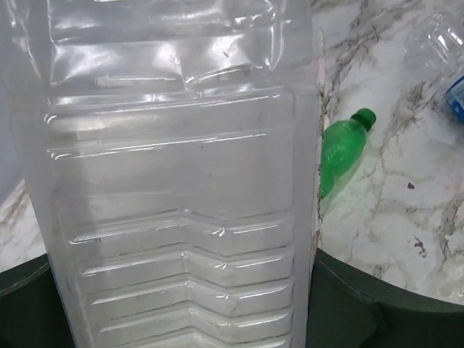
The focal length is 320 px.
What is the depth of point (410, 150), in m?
0.438
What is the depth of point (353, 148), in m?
0.421
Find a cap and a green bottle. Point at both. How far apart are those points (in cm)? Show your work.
Cap: at (365, 115), depth ≈ 44.2 cm
Green bottle: at (345, 136), depth ≈ 41.9 cm
Difference in the image plane ≈ 5.1 cm
Depth difference = 44.2 − 41.9 = 2.3 cm
Straight-line distance = √(difference in the image plane² + depth difference²) = √(5.1² + 2.3²) = 5.6 cm
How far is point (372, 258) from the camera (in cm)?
40.4
